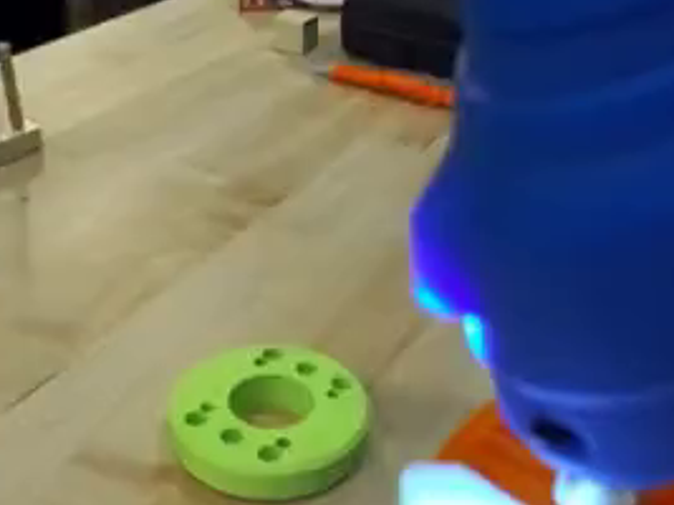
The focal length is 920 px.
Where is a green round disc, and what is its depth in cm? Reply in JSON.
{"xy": [271, 412], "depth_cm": 42.6}
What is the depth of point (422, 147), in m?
0.689
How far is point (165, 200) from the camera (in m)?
0.594
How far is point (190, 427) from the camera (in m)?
0.391
